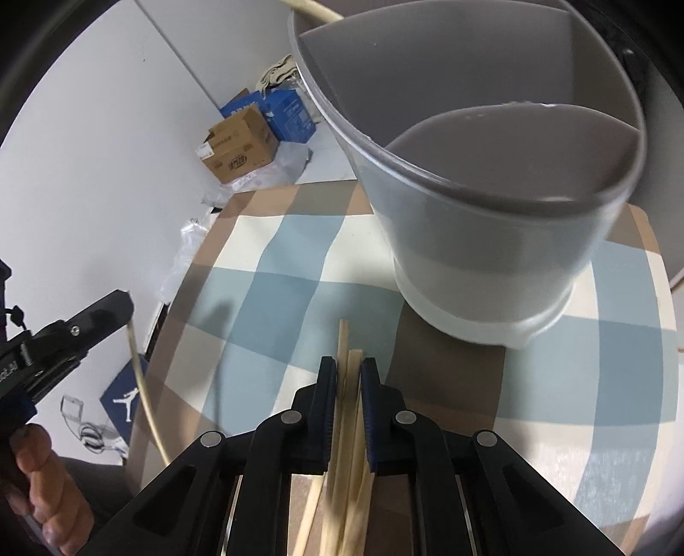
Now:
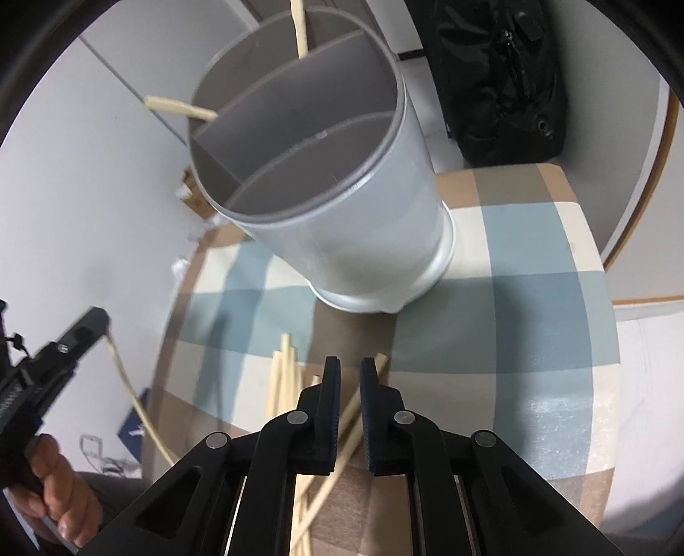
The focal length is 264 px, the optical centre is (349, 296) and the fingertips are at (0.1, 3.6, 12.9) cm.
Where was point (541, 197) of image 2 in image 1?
[634, 243]
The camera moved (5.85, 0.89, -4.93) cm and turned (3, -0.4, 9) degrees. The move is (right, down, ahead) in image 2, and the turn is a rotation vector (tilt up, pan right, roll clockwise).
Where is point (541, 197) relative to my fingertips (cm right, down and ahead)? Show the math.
Same point in image 1: (634, 243)
Lens distortion: too large to triangulate
Depth by eye ≈ 15.7 cm
Right of the camera ≈ 15.1 cm
Down from the camera ≈ -7.8 cm
From the fingertips = (right, down, depth) − fingertips = (15.1, -7.8, 15.7) − (0.1, 3.6, 12.9) = (15.0, -11.4, 2.8) cm
Between the fingers? no
